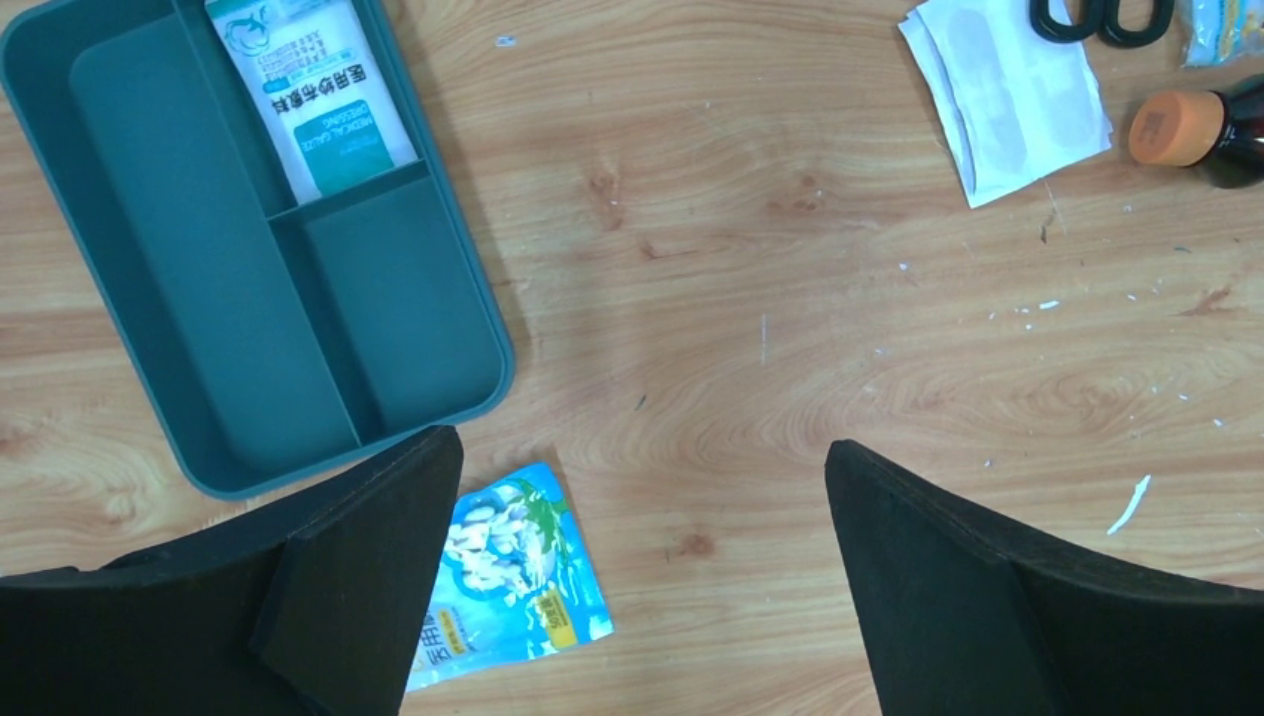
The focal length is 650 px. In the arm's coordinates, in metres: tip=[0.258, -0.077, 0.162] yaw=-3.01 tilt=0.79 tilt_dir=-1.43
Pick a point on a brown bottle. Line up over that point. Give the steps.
Brown bottle: pixel (1196, 127)
Where the gripper would land: (648, 378)
Error right in the image ≈ 0.214 m
Error up in the image ≈ 0.106 m
Image right, in the arm's axes = (cos(yaw), sin(yaw)) = (cos(-3.01), sin(-3.01)) = (-0.991, -0.131)
Image up, in the arm's axes = (-sin(yaw), cos(yaw)) = (0.131, -0.991)
Move = error right × image right + error up × image up = 0.214 × (-0.991, -0.131) + 0.106 × (0.131, -0.991) = (-0.198, -0.133) m
New position = tip + move = (0.258, -0.077) + (-0.198, -0.133) = (0.060, -0.210) m
Distance to move = √((-0.198)² + (-0.133)²) = 0.239 m
Lined up already (within 0.02 m)? 0.239 ≥ 0.02, so no
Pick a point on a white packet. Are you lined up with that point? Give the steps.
White packet: pixel (295, 44)
Where the gripper would land: (648, 378)
Error right in the image ≈ -0.155 m
Error up in the image ≈ 0.145 m
Image right, in the arm's axes = (cos(yaw), sin(yaw)) = (cos(-3.01), sin(-3.01)) = (-0.991, -0.131)
Image up, in the arm's axes = (-sin(yaw), cos(yaw)) = (0.131, -0.991)
Move = error right × image right + error up × image up = -0.155 × (-0.991, -0.131) + 0.145 × (0.131, -0.991) = (0.173, -0.123) m
New position = tip + move = (0.258, -0.077) + (0.173, -0.123) = (0.431, -0.200) m
Distance to move = √(0.173² + (-0.123)²) = 0.212 m
Lined up (within 0.02 m)? 0.212 ≥ 0.02, so no
